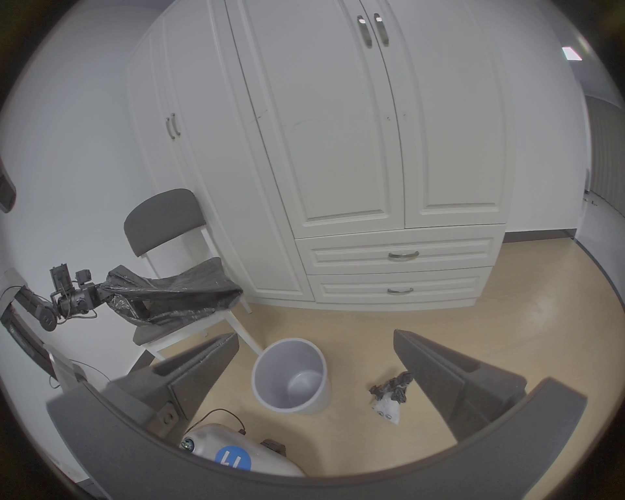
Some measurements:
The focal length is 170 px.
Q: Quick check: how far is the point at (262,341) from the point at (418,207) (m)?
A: about 0.900 m
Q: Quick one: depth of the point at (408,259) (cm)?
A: about 56.6 cm
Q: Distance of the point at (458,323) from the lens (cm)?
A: about 57.7 cm
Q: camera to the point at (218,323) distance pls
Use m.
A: about 0.942 m
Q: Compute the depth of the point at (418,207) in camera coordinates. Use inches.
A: about 18.3 in
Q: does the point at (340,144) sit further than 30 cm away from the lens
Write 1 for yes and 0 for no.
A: 1
